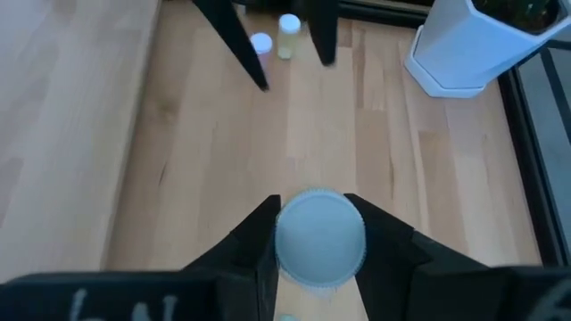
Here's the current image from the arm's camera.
Question: What is the depth value of the spot at pixel x=382, y=94? A rough figure will do. Don't use digits.
Answer: Four hundred twenty-five millimetres

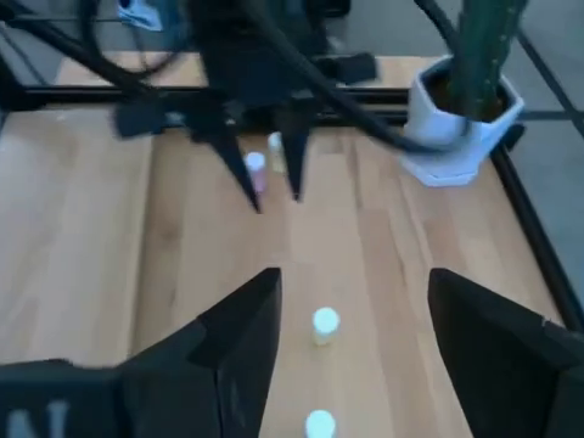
Question: What is the depth value of the spot at pixel x=442, y=191? A rough figure will do. Don't use digits.
Answer: Five hundred eighty-five millimetres

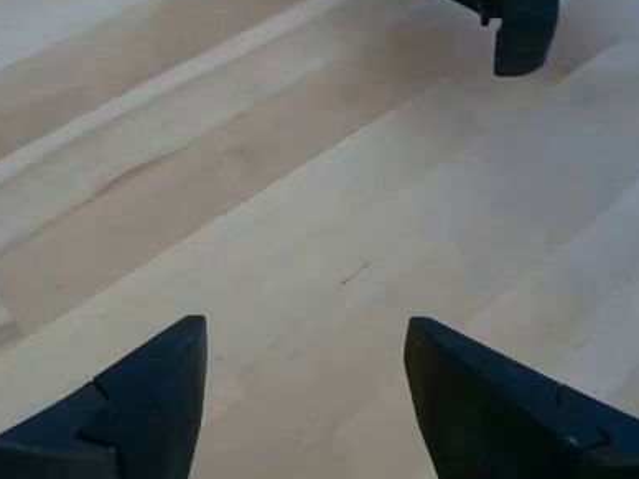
Question: What is the depth value of the spot at pixel x=190, y=56? A rough figure will do. Don't use digits.
Answer: Three hundred thirty-two millimetres

